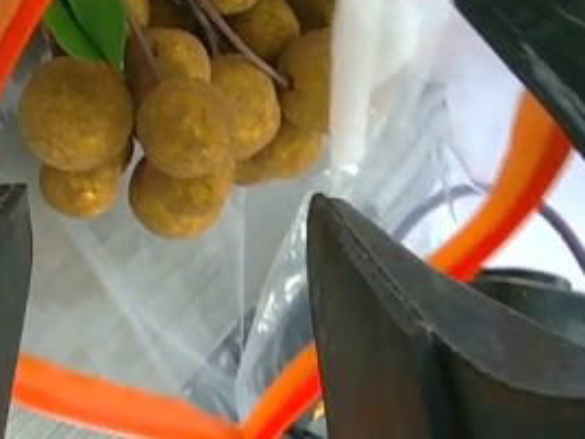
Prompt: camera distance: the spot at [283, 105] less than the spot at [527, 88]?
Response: no

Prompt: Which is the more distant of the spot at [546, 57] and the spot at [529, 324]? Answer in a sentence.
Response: From the camera's viewpoint, the farther of the spot at [546, 57] and the spot at [529, 324] is the spot at [546, 57].

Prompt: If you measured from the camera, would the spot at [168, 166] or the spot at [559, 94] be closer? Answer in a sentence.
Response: Of the spot at [559, 94] and the spot at [168, 166], the one nearer the lens is the spot at [559, 94].

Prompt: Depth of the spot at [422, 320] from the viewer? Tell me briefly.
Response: The depth of the spot at [422, 320] is 9.3 cm.

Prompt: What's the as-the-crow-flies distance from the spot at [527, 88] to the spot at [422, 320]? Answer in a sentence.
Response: Going straight from the spot at [527, 88] to the spot at [422, 320] covers 4.8 cm.

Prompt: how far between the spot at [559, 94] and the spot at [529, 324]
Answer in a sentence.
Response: The real-world distance between the spot at [559, 94] and the spot at [529, 324] is approximately 4.4 cm.

